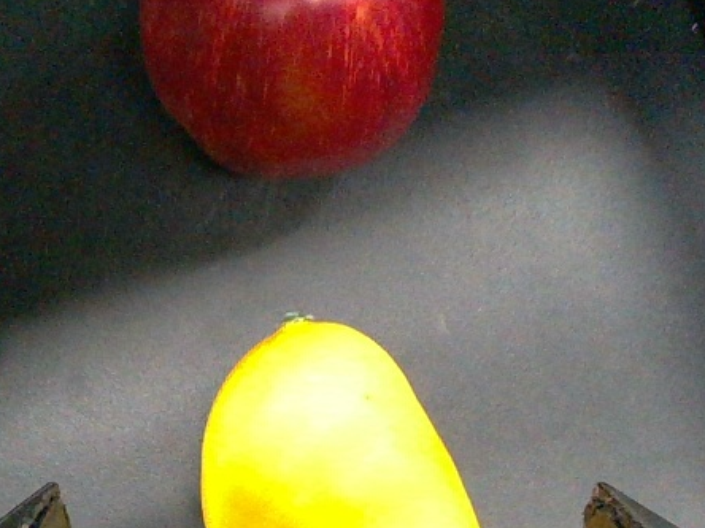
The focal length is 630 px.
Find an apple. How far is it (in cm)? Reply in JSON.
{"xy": [294, 51], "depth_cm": 12.3}
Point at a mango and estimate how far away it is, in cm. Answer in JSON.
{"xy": [350, 495], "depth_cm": 12.5}
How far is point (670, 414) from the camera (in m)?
0.192
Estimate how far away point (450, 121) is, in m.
0.192
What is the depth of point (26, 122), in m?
0.178
